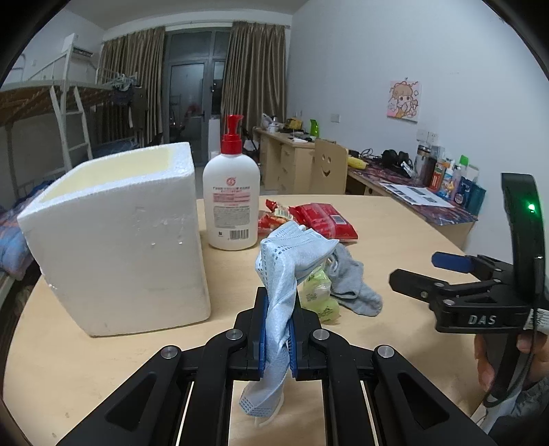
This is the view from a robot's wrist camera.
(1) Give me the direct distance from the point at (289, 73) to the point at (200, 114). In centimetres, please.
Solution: 162.5cm
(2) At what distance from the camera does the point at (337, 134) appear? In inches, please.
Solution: 72.8in
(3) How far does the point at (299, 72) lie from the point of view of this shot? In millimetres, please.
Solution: 2357mm
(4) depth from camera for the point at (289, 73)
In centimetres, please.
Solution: 268.2cm
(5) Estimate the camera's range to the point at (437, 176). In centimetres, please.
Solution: 84.3cm
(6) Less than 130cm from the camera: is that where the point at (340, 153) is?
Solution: yes
